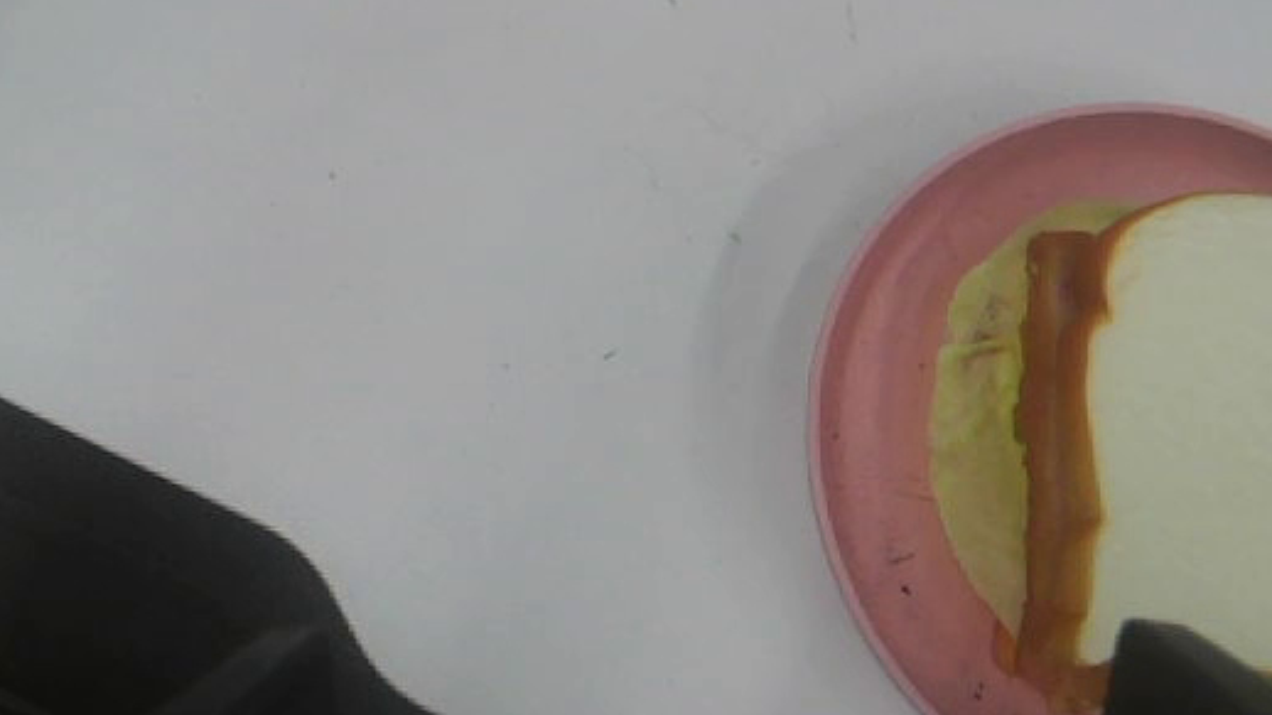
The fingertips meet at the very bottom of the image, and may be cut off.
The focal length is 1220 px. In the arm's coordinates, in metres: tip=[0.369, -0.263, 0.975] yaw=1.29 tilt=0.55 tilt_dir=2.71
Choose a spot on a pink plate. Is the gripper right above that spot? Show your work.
Pink plate: pixel (926, 625)
Going straight down, the gripper lands at: (625, 651)
Offset right in the picture ≈ 0.086 m
Offset up in the picture ≈ 0.007 m
Picture right, in the arm's axes = (cos(yaw), sin(yaw)) = (cos(1.29), sin(1.29)) = (0.277, 0.961)
Picture up, in the arm's axes = (-sin(yaw), cos(yaw)) = (-0.961, 0.277)
Move = offset right · picture right + offset up · picture up = 0.086 · (0.277, 0.961) + 0.007 · (-0.961, 0.277) = (0.017, 0.085) m
Goal = tip + move = (0.369, -0.263) + (0.017, 0.085) = (0.386, -0.178) m
Length of the move = √(0.017² + 0.085²) = 0.087 m
Lined up (within 0.02 m)? 0.087 ≥ 0.02, so no
